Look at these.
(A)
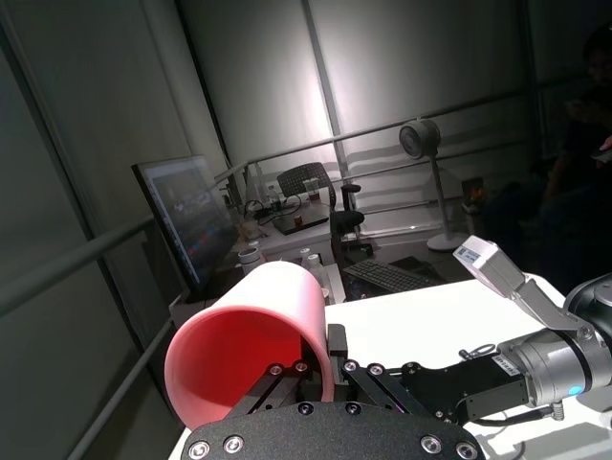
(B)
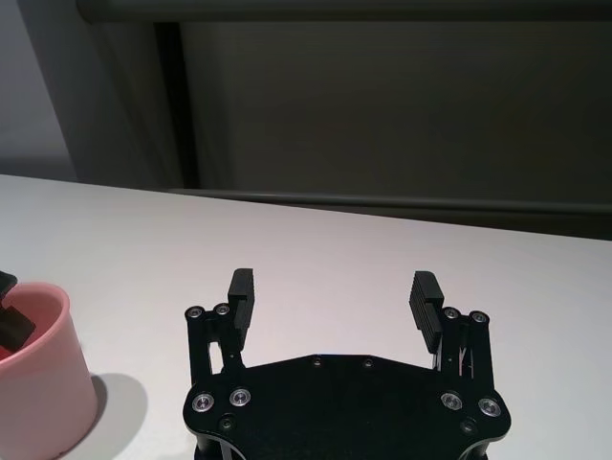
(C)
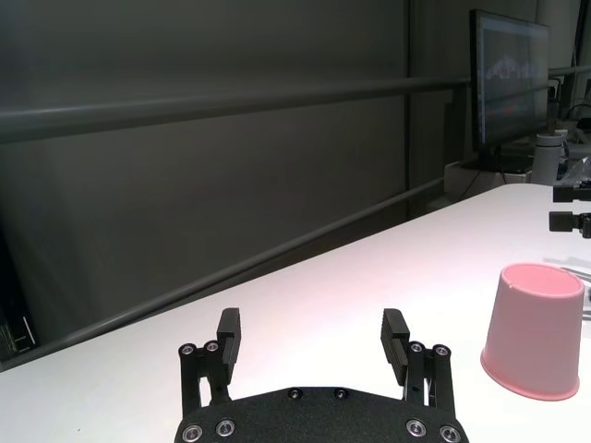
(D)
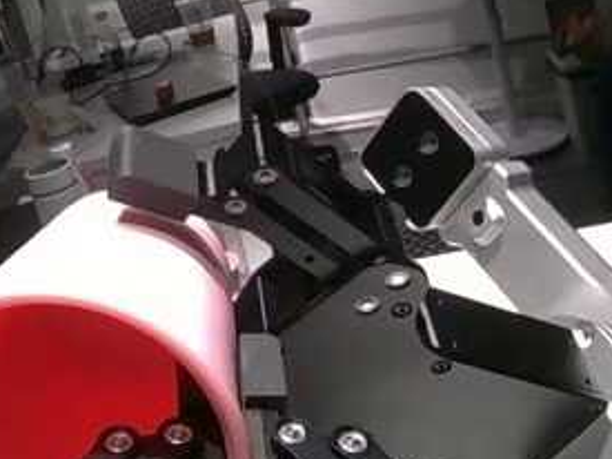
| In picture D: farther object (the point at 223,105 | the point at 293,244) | the point at 223,105 |
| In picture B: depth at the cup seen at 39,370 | 0.6 feet |
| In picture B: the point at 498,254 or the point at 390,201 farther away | the point at 390,201 |
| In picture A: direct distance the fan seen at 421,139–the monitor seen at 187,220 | 6.6 feet |
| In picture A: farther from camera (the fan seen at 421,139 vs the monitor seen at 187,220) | the fan |
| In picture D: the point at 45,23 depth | 10.5 feet |
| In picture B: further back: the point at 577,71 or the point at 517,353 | the point at 577,71 |
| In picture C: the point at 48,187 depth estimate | 2.3 feet |
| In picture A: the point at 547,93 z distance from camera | 9.1 feet |
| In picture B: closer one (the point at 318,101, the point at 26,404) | the point at 26,404 |
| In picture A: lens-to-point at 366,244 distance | 11.1 feet |
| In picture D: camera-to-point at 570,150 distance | 10.0 feet |
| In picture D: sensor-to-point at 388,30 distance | 10.5 feet |
